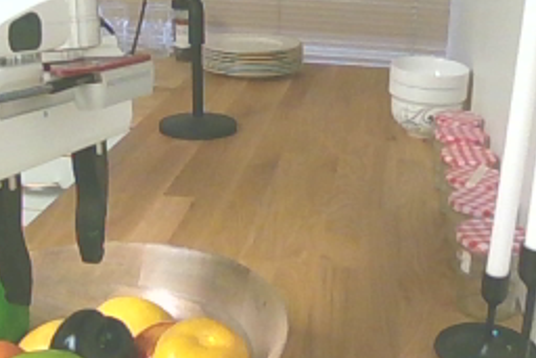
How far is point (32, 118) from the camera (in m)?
0.554
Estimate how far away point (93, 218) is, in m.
0.648
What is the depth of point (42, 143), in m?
0.566
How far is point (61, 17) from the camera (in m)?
0.542
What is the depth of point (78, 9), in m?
0.554
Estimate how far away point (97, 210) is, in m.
0.651
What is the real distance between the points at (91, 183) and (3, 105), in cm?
12.7
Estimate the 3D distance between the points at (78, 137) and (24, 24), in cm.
11.4
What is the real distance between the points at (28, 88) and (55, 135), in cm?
4.2
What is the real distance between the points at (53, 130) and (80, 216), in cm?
9.9
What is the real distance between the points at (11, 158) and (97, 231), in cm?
13.3
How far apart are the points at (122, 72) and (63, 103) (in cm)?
8.2
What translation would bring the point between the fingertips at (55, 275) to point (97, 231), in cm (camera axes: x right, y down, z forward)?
2.3, -3.1, 3.2
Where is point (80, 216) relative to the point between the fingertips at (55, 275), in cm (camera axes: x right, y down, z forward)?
1.0, -4.2, 3.0
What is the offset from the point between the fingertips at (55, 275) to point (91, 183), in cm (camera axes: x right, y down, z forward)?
2.1, -6.9, 2.0
